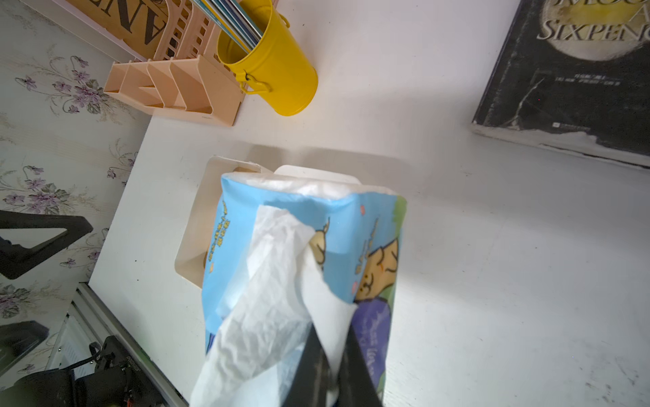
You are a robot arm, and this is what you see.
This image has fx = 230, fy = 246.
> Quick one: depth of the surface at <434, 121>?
0.276 m.
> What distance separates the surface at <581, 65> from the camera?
0.212 m.
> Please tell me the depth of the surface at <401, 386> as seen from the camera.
0.236 m.
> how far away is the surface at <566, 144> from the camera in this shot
0.209 m.
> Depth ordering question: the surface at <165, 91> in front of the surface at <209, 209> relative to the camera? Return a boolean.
False
